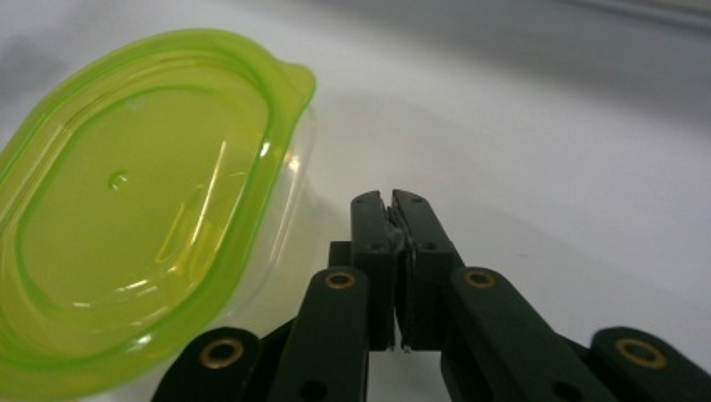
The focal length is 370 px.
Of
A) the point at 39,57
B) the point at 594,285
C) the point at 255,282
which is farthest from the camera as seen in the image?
the point at 39,57

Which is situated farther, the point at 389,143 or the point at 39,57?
the point at 39,57

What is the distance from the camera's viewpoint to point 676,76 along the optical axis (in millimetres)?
132

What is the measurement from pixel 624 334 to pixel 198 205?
15.9cm

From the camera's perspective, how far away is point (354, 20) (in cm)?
19.3

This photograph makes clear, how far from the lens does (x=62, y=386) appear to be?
0.120 m

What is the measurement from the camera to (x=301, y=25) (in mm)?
204

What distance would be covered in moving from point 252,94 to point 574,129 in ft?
0.479

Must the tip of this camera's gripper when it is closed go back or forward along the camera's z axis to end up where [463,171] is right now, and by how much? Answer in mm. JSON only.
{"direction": "forward", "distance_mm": 28}

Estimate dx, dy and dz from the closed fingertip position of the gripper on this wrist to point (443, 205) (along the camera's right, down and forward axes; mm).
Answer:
(24, -5, 25)

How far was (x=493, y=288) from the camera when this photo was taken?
6.8 cm

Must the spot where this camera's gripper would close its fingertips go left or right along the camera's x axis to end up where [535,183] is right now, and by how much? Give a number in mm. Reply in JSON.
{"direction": "right", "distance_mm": 56}

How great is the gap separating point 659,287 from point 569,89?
0.078 m

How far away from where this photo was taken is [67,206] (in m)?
0.180

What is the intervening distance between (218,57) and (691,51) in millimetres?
209

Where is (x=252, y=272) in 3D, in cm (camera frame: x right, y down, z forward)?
(-4.0, 2.8, 14.2)

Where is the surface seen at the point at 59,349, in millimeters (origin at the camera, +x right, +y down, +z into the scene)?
(-110, 55, 134)

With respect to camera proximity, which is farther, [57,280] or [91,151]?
[91,151]

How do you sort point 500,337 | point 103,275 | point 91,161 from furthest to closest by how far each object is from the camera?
point 91,161, point 103,275, point 500,337

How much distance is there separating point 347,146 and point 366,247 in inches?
3.45

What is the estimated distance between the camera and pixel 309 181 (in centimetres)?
15.8

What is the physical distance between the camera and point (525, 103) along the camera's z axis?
0.474ft

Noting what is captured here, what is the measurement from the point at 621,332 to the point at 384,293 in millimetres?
42

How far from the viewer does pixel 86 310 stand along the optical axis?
0.485 feet

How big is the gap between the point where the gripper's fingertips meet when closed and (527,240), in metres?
0.051

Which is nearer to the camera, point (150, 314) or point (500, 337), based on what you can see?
point (500, 337)

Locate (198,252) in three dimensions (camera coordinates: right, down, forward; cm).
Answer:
(-6.7, 2.2, 15.5)
